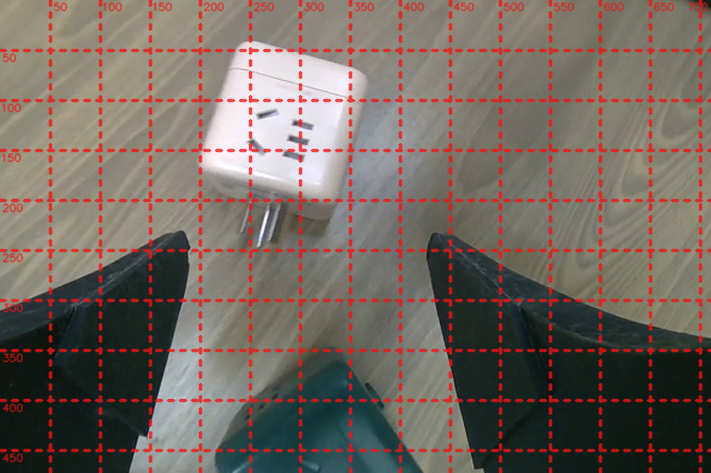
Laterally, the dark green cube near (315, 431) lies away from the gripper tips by 2 mm right.
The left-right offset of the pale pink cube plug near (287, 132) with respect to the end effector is 9 mm left.
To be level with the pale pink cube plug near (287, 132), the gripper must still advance 50 mm.
